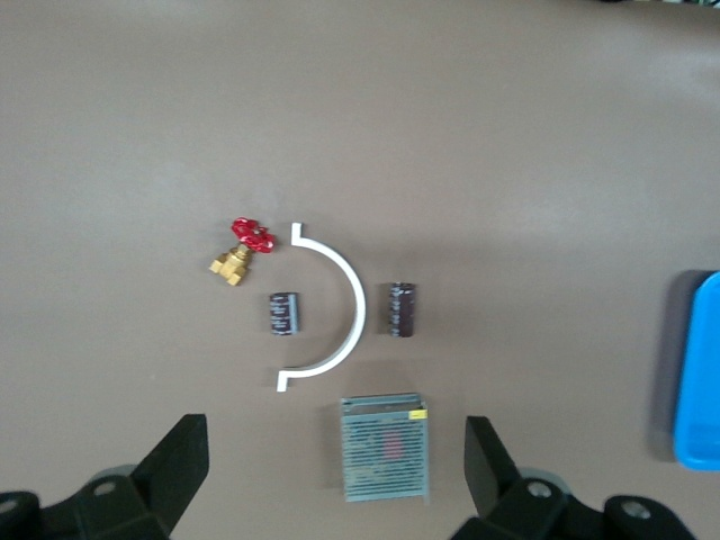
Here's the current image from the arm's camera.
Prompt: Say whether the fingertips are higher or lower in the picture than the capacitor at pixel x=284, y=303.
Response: The fingertips are lower in the picture.

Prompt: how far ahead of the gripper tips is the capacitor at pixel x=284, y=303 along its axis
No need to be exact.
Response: Around 33 cm to go.

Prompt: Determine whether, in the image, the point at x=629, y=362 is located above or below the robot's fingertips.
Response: In the image, the point at x=629, y=362 is above the robot's fingertips.

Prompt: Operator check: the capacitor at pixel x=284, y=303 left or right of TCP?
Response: Left.

